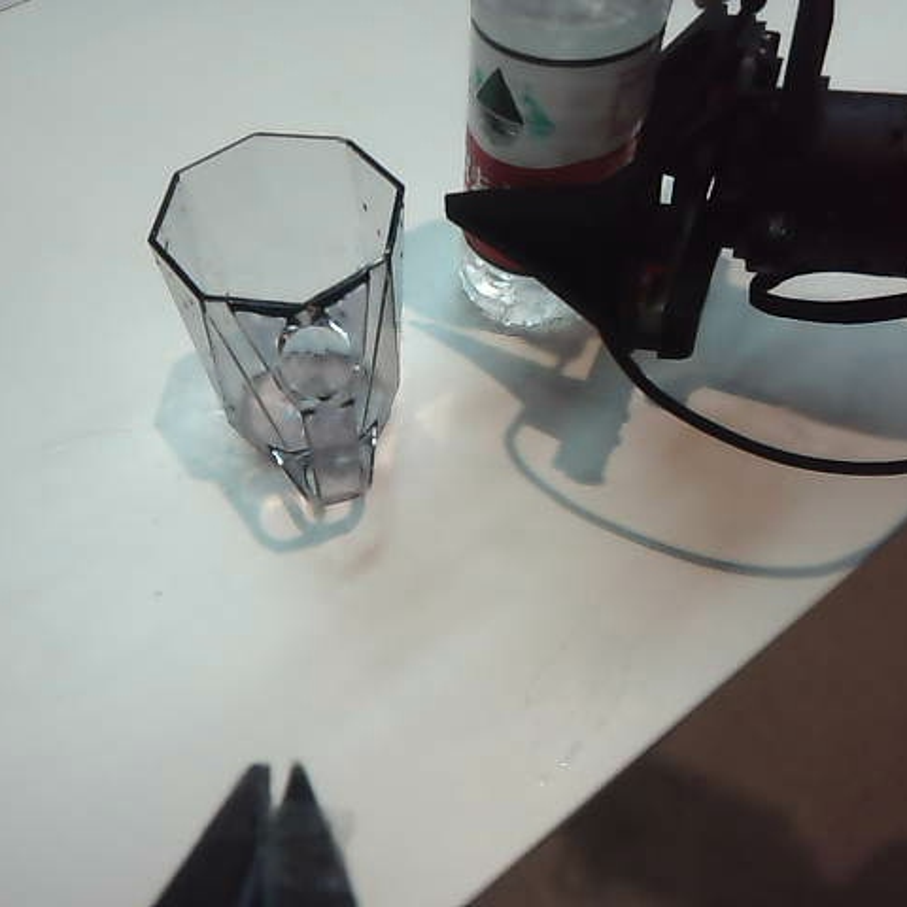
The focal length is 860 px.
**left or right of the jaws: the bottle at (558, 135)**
right

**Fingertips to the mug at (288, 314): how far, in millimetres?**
170

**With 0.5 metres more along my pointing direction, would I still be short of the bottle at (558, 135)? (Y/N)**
N.

